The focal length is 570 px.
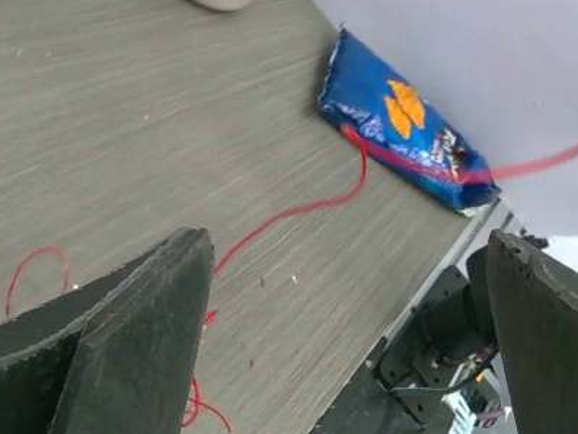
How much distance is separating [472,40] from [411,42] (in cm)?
9.0

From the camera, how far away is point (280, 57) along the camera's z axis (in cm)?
67.3

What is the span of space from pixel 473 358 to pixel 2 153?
0.471m

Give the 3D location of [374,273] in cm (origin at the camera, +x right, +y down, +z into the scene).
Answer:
(8.8, 5.7, 58.3)

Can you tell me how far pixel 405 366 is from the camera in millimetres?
533

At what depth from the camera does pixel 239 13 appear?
667 millimetres

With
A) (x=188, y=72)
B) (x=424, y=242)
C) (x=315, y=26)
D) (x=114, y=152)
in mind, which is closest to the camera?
(x=114, y=152)

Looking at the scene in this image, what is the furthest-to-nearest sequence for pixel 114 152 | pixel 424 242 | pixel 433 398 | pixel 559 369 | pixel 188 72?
1. pixel 424 242
2. pixel 188 72
3. pixel 433 398
4. pixel 114 152
5. pixel 559 369

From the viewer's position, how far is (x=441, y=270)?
0.649 meters

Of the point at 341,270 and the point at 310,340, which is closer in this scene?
the point at 310,340

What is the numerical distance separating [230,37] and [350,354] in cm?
36.5

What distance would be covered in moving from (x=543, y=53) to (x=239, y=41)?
390mm

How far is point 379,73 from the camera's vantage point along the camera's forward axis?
70.5 centimetres

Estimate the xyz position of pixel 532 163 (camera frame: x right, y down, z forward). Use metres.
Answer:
(0.342, -0.074, 0.768)

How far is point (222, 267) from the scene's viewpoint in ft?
1.584

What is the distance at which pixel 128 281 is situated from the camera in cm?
11.0

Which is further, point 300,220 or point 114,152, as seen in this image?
point 300,220

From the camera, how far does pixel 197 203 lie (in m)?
0.500

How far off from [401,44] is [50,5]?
0.472 m

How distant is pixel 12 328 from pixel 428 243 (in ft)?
1.990

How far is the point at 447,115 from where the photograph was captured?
807mm

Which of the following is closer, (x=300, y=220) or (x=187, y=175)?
(x=187, y=175)

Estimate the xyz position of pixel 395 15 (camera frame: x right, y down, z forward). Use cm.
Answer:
(15.1, -28.8, 78.6)
